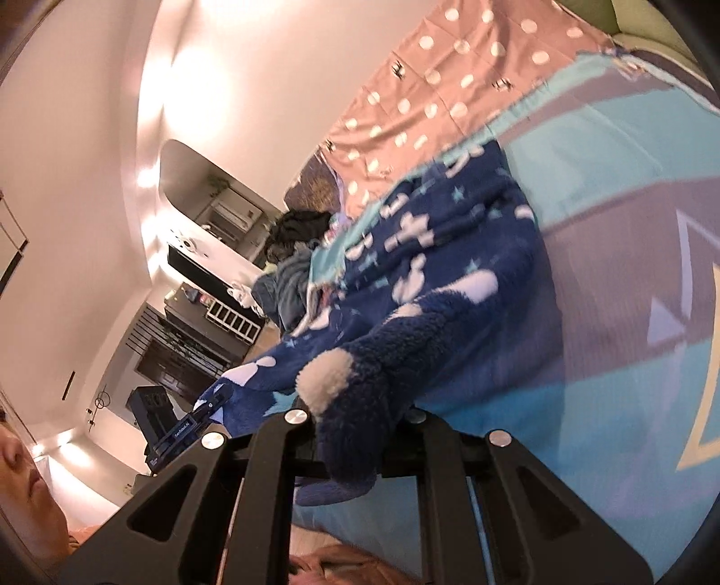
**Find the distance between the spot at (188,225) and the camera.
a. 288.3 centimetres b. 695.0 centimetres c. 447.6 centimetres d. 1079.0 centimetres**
a. 288.3 centimetres

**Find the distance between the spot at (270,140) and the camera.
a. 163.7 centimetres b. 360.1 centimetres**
a. 163.7 centimetres

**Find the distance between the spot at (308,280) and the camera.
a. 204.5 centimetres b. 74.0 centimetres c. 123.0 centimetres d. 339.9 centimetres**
c. 123.0 centimetres

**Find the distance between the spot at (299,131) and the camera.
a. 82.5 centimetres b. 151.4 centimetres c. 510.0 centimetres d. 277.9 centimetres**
b. 151.4 centimetres

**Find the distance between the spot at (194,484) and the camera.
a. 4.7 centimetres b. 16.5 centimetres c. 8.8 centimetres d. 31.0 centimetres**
a. 4.7 centimetres

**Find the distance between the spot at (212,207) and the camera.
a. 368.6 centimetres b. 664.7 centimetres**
a. 368.6 centimetres

